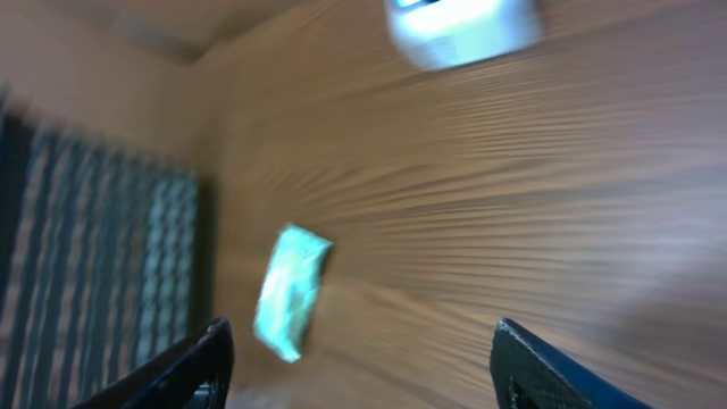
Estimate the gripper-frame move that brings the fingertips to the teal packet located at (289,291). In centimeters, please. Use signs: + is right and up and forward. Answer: -7.9, -18.4, 25.4
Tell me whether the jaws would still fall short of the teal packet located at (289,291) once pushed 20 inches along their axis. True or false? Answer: False.
